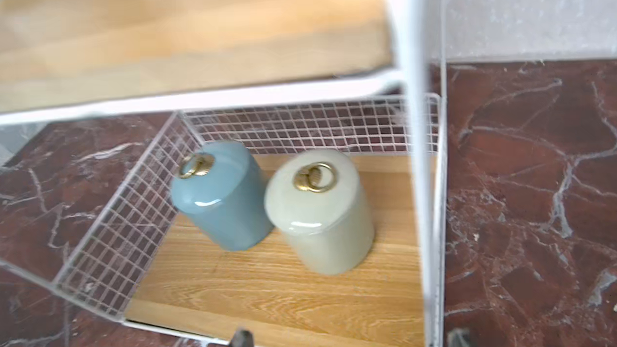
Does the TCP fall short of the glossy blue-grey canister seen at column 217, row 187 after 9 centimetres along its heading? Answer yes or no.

Yes.

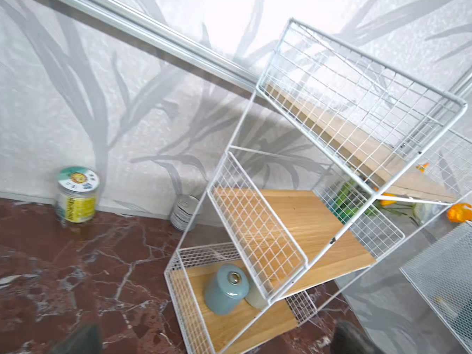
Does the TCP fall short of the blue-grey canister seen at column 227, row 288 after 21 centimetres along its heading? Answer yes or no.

Yes.

